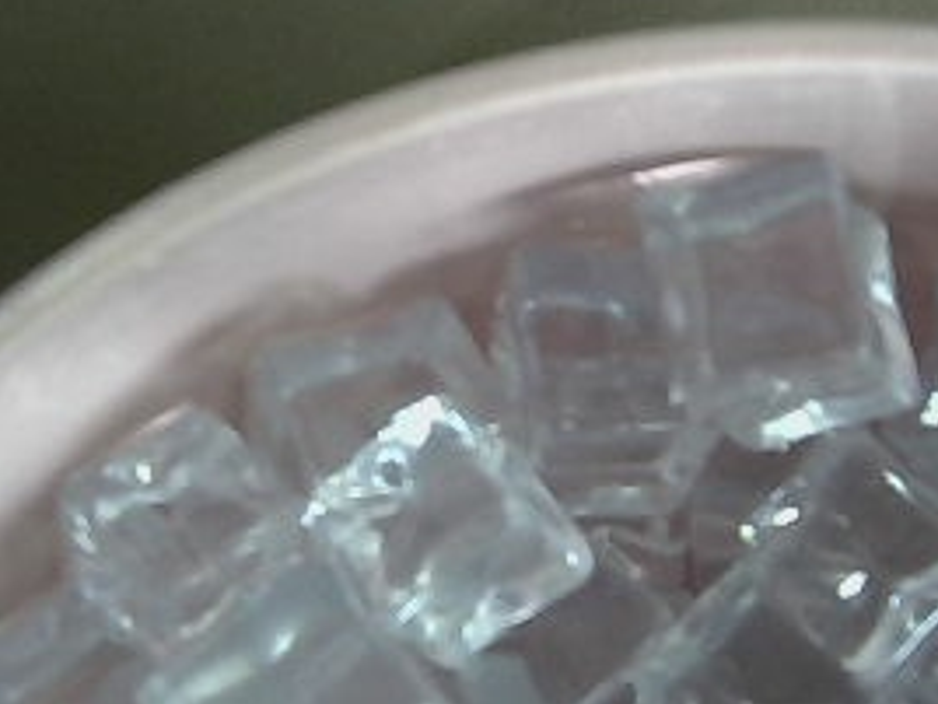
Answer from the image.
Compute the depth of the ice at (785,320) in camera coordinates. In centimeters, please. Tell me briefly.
The estimated depth of the ice at (785,320) from the camera is 15.7 cm.
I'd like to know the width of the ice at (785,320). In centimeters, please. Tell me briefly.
A gripper closing on the ice at (785,320) needs an opening of about 2.3 cm.
